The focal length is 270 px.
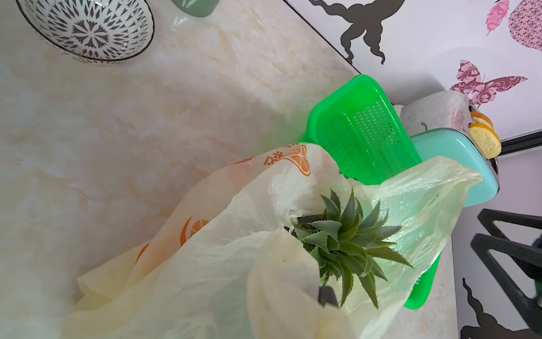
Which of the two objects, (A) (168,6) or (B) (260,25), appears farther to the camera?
(B) (260,25)

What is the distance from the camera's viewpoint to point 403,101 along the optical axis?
2.506ft

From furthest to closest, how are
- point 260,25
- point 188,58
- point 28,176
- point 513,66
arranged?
point 513,66, point 260,25, point 188,58, point 28,176

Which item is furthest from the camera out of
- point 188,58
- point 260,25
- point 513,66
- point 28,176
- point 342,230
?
point 513,66

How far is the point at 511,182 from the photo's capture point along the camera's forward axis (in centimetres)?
73.5

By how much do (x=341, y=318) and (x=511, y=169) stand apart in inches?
39.14

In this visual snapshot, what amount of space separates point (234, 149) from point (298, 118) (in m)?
0.15

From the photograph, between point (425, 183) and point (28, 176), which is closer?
point (425, 183)

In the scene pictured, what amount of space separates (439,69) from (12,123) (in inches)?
31.44

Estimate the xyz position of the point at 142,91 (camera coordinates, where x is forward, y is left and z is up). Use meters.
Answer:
(0.376, 0.163, 0.096)

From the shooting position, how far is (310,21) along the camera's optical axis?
2.073ft

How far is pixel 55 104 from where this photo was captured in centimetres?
32.6

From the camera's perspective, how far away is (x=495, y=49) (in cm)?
55.2

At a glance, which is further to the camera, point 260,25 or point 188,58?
point 260,25

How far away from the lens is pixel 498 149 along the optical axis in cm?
53.5

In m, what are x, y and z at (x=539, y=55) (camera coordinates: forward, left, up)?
(0.526, -0.628, 0.248)

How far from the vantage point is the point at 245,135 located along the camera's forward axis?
1.464ft

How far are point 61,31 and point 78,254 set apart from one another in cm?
22.5

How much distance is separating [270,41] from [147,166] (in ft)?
1.05

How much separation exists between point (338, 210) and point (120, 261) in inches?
8.86

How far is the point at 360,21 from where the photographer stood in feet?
1.96

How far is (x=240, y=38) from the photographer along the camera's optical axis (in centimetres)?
48.3

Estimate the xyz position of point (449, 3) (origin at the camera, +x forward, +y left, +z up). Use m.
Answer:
(0.504, -0.382, 0.333)
